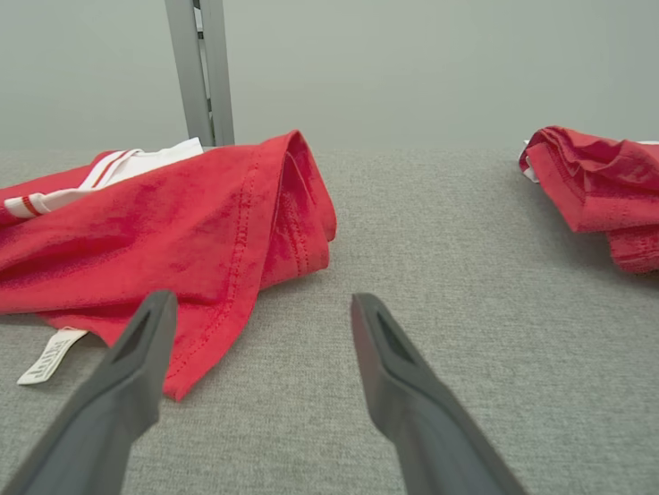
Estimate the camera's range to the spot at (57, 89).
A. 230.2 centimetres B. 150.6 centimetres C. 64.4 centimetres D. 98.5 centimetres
C.
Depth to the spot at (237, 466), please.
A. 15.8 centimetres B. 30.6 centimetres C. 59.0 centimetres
A.
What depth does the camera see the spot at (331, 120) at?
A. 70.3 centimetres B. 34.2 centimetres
A.
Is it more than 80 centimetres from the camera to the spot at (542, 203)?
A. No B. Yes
A.
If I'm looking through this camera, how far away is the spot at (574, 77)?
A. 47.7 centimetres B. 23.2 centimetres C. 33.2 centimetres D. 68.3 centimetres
D.
